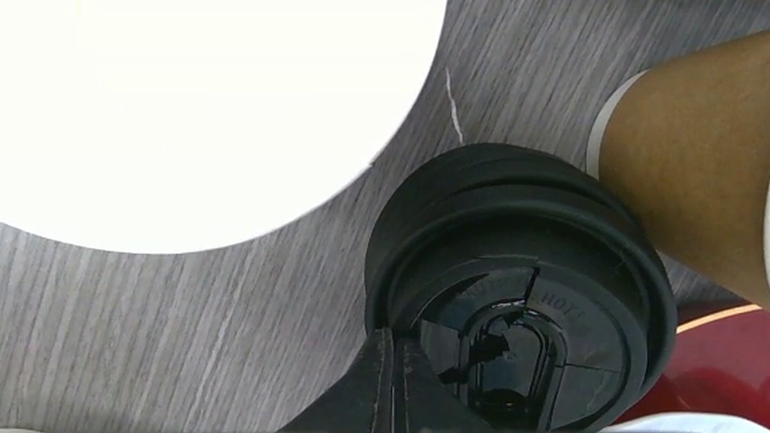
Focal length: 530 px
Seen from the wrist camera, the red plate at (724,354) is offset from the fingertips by 0.146 m to the right.
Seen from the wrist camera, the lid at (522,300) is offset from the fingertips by 0.034 m to the right.
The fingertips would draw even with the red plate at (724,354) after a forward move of 0.044 m.
